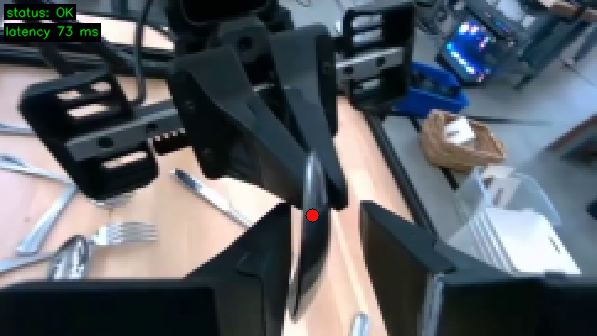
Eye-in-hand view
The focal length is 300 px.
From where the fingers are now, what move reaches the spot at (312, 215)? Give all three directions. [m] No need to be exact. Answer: 0.01 m left, 0.01 m up, 0.02 m back
